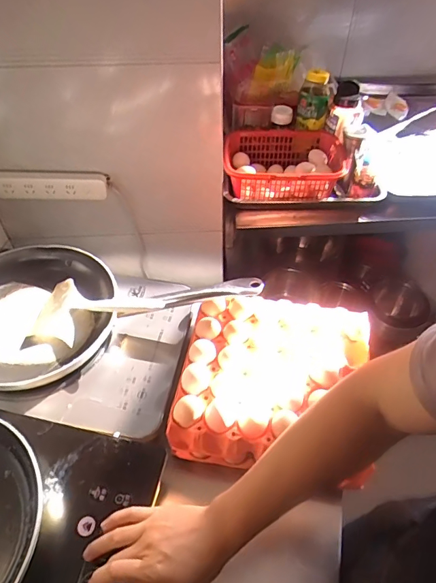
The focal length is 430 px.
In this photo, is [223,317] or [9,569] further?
[223,317]

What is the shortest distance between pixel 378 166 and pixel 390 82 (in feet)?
0.832

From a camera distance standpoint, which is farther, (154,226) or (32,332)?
(154,226)

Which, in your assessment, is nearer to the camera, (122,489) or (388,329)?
(122,489)

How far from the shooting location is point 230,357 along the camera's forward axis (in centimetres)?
68.1

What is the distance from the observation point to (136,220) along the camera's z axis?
1.011 metres

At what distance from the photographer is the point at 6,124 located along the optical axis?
4.117 feet

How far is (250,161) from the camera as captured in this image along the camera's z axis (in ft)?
3.617

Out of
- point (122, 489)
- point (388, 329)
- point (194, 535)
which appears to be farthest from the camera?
point (388, 329)

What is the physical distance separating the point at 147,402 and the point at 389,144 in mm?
1085

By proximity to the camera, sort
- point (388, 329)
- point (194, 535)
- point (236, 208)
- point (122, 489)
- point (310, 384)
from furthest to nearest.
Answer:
point (388, 329)
point (236, 208)
point (310, 384)
point (122, 489)
point (194, 535)

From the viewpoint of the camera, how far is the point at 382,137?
50.94 inches

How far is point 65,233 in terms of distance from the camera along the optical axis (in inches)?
40.81

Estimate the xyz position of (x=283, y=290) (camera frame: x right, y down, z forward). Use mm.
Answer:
(241, -4, 1556)

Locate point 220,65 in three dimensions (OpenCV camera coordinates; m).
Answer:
(0.004, -0.405, 0.756)

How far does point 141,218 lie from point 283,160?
41.1cm

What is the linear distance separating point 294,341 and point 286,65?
0.769 meters

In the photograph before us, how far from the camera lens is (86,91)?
1.091 metres

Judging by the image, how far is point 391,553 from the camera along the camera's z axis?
1.335ft

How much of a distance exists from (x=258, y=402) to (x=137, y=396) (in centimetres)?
18.8

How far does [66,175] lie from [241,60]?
0.617 m

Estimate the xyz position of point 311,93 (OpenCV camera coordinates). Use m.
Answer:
(0.233, -0.490, 1.042)

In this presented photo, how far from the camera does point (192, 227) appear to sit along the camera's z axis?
41.36 inches
